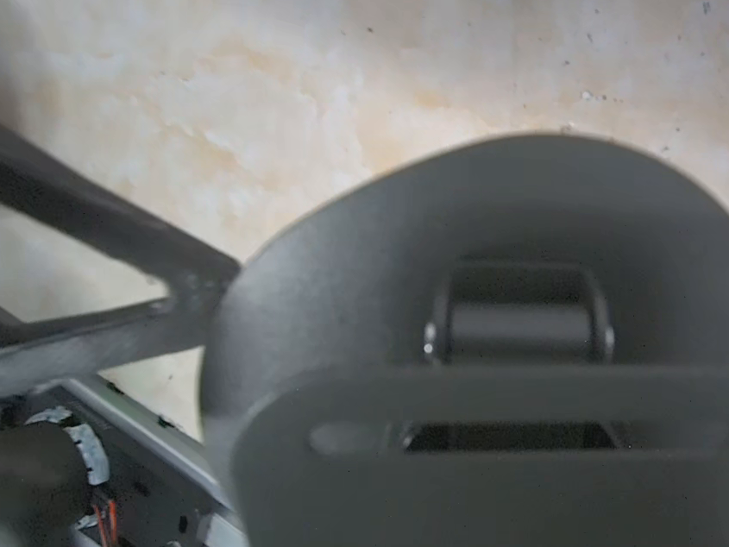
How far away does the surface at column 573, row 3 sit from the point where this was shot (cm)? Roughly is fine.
23 centimeters or so.

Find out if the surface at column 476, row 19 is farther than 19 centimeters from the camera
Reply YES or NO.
YES.

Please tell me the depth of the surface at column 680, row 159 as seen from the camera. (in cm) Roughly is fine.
That's 21 centimeters.

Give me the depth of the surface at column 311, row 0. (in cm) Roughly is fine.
Close to 30 centimeters.

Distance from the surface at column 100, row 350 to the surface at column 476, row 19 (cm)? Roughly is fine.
Just about 19 centimeters.

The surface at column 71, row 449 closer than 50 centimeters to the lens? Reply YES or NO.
YES.

